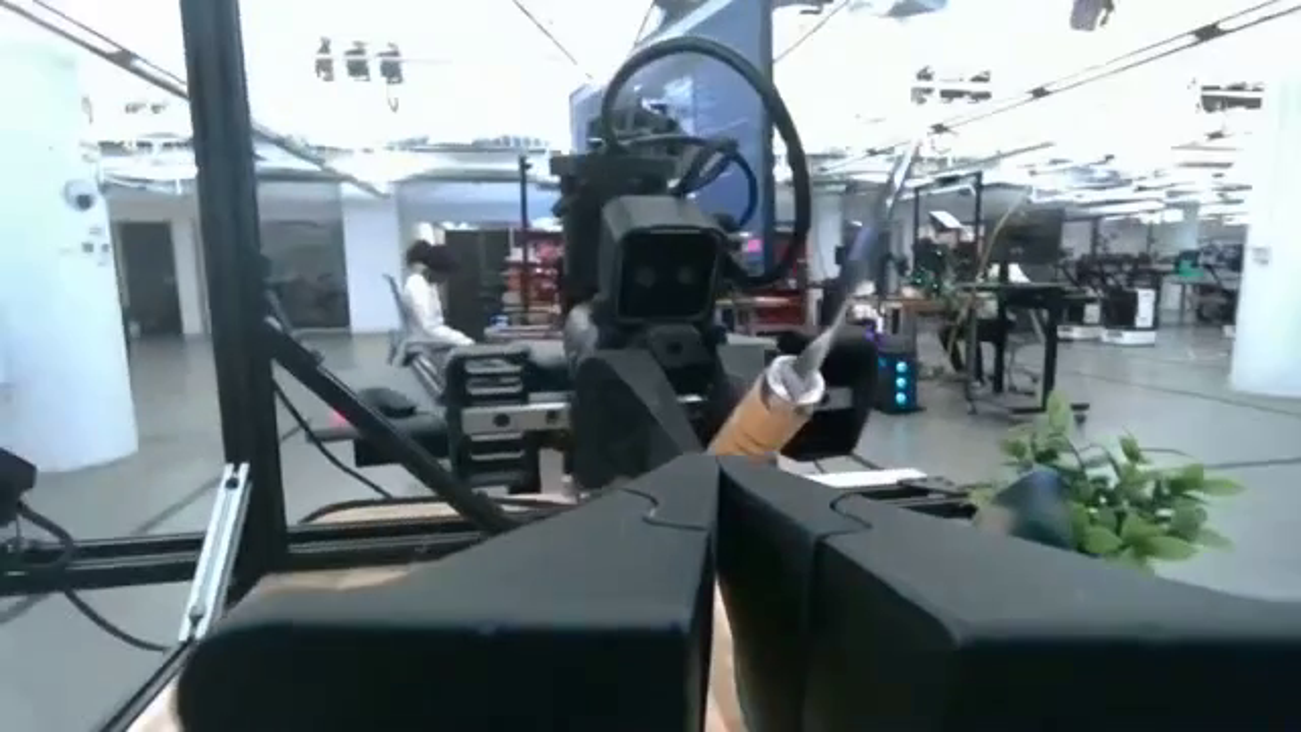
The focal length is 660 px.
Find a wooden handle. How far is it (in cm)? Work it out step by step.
Location: (765, 419)
Opposite edges: (732, 411), (780, 449)
Apparent size = √((780 - 732)² + (449 - 411)²) = 61 px
Real size ≈ 1.7 cm
Depth = focal length · real size / apparent size = 660 · 1.7 / 61 = 18.4 cm
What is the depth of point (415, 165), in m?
4.857
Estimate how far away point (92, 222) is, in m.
3.178
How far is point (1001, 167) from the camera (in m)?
5.318
